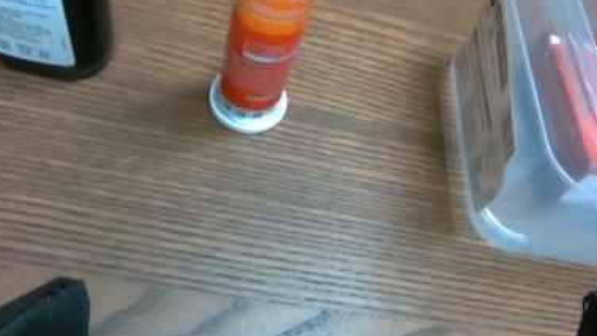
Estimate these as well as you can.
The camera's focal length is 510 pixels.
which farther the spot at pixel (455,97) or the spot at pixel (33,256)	the spot at pixel (455,97)
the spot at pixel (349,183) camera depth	227mm
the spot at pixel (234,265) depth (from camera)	200mm
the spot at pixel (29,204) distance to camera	194mm
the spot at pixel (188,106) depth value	227mm
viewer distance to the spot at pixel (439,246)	222mm
